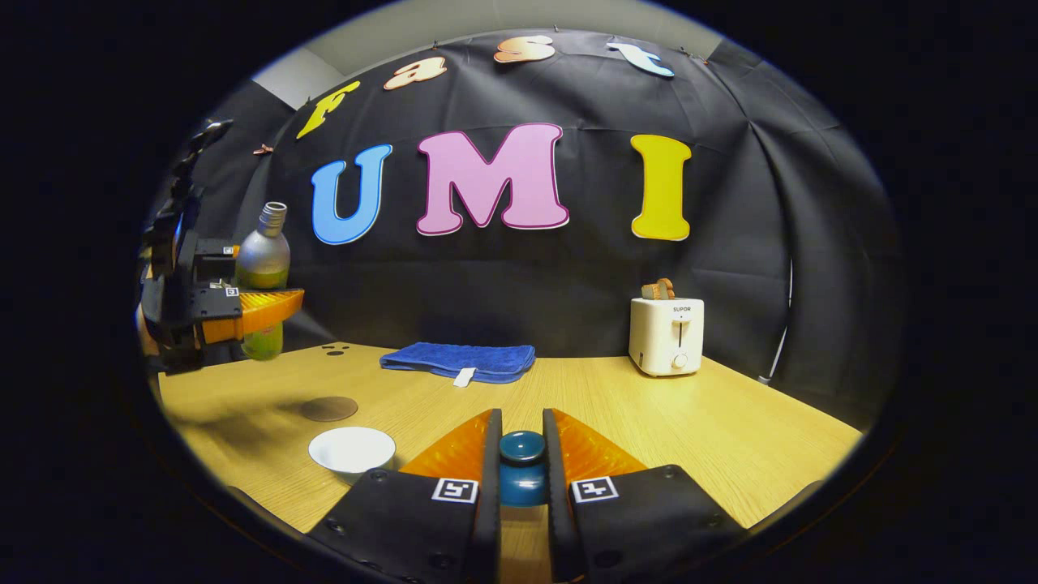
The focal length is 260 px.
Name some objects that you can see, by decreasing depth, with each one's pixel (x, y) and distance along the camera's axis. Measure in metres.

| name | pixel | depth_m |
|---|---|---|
| blue letter U | [329, 228] | 0.621 |
| pink letter M | [525, 158] | 0.550 |
| yellow letter I | [661, 217] | 0.546 |
| blue towel | [497, 365] | 0.544 |
| white toaster | [666, 336] | 0.432 |

